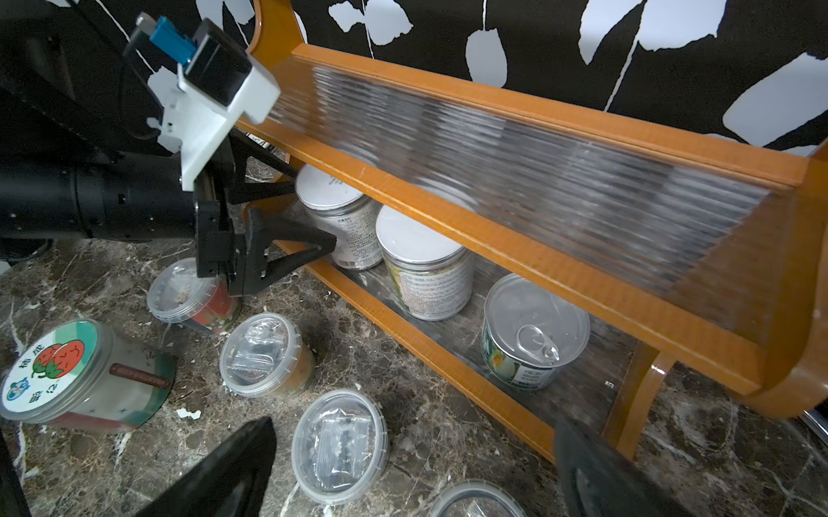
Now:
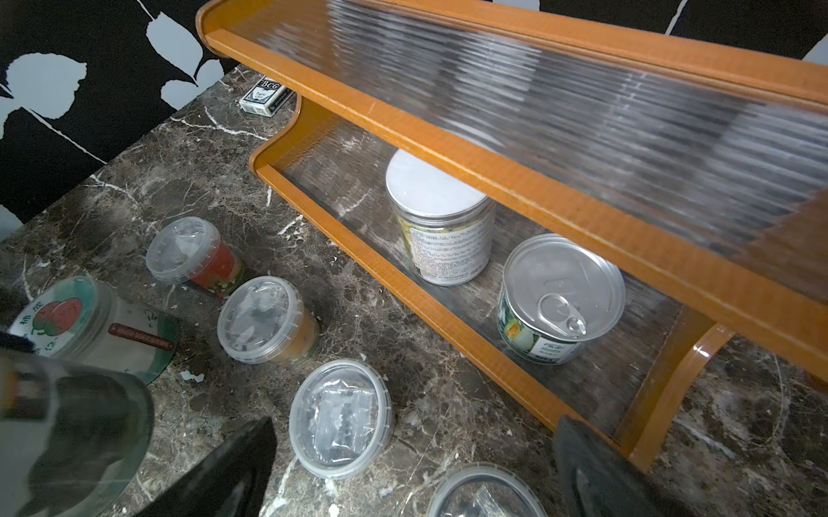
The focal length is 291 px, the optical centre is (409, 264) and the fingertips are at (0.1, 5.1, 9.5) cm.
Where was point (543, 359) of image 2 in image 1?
[525, 385]
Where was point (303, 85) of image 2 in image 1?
[299, 151]
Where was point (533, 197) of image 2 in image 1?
[504, 249]
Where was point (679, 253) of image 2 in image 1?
[620, 293]
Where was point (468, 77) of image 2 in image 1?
[444, 144]
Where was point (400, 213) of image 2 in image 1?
[390, 259]
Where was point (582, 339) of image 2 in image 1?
[556, 365]
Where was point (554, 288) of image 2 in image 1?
[529, 320]
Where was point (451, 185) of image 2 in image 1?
[434, 234]
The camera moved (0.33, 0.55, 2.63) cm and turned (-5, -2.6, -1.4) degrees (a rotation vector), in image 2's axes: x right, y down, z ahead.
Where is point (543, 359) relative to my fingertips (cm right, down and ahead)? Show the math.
Match in image 1: (525, 385)
Lens distortion: small
Without the rotation = (525, 385) rotated by (5, 2.6, 1.4) degrees = (534, 361)
Disparity in x = 534 − 543 = -9 px, too small to triangulate
Depth ≈ 21.8 cm
Right of the camera ≈ 10.0 cm
Down from the camera ≈ 6.7 cm
Offset = (right, down, depth) − fingertips = (10.0, 6.7, 21.8) − (0.1, 5.1, 9.5) = (9.9, 1.6, 12.3) cm
Is that point where the fingertips would close? no
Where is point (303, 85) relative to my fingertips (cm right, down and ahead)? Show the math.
Match in image 1: (299, 151)
Lens distortion: small, but non-square pixels can throw off triangulation
Depth ≈ 21.0 cm
Right of the camera ≈ -7.7 cm
Down from the camera ≈ -12.1 cm
Offset = (right, down, depth) − fingertips = (-7.7, -12.1, 21.0) − (0.1, 5.1, 9.5) = (-7.8, -17.2, 11.5) cm
Is that point where the fingertips would close? no
